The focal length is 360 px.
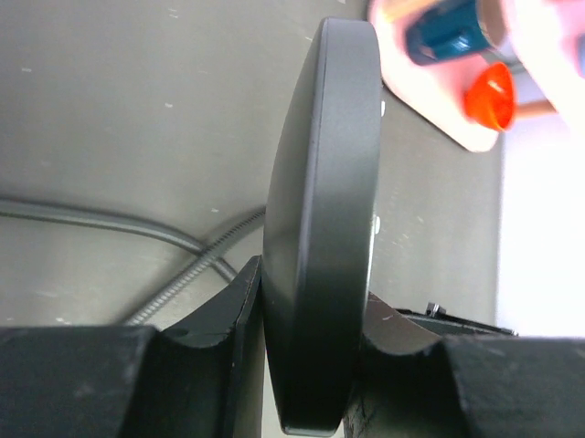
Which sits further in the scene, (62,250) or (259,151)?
(259,151)

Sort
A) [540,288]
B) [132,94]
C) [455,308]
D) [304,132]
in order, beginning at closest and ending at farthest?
1. [304,132]
2. [132,94]
3. [455,308]
4. [540,288]

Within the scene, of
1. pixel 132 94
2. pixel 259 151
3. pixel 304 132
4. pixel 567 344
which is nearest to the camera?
pixel 567 344

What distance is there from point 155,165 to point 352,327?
0.288 metres

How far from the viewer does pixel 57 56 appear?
27.0cm

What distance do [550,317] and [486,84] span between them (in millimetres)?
515

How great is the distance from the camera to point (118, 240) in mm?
299

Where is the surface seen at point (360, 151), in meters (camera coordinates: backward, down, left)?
(-0.075, -0.014, -0.013)

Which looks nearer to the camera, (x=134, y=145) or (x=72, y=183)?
(x=72, y=183)

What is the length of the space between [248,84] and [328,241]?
34.5 cm

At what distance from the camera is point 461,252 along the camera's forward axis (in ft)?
2.231

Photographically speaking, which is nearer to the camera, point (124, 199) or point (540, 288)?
point (124, 199)

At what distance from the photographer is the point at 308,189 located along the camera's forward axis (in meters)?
0.074

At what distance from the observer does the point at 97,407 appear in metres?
0.032

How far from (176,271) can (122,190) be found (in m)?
0.087

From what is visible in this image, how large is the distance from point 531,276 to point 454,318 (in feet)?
1.948

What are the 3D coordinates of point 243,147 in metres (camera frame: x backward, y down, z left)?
(-0.375, -0.076, 0.056)

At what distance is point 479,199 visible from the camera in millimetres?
727

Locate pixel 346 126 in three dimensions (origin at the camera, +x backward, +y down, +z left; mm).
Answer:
(-76, -20, -11)

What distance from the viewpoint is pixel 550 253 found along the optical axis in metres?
0.756

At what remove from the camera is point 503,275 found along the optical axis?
817 millimetres

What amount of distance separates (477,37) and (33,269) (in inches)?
20.21

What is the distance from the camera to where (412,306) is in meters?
0.579
